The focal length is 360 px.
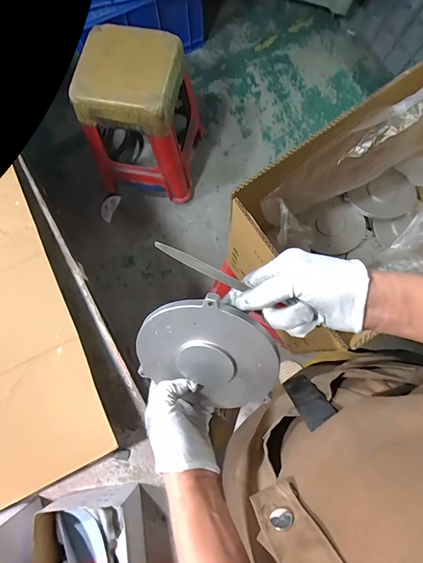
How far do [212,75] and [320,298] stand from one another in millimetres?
1927

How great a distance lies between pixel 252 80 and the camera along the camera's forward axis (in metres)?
1.855

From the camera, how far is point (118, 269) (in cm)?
149.2

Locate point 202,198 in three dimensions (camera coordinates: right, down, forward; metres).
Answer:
(-0.041, -0.372, 1.598)

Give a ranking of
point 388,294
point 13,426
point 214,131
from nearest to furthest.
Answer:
point 388,294, point 13,426, point 214,131

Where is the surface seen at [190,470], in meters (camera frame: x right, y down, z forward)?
(-0.019, 0.171, 0.323)

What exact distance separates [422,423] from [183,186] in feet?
4.509

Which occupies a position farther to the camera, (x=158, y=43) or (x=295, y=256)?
(x=158, y=43)

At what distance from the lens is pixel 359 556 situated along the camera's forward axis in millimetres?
172

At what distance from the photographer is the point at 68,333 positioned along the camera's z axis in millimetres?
618

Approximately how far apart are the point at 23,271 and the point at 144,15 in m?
1.621

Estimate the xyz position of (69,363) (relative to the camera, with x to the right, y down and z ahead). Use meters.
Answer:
(-0.242, 0.140, 0.609)

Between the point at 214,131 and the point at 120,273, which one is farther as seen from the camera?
the point at 214,131

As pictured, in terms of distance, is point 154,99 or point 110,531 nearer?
point 110,531

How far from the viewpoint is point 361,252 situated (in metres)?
0.787

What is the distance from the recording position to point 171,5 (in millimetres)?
1668

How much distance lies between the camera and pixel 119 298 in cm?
147.3

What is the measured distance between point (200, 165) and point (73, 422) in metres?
1.321

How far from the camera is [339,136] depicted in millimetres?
539

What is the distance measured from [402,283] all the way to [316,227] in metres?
0.517

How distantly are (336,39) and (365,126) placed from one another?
189.9 cm

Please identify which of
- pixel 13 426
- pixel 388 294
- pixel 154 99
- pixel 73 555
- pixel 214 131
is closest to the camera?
pixel 388 294

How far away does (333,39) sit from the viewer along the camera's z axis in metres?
2.003
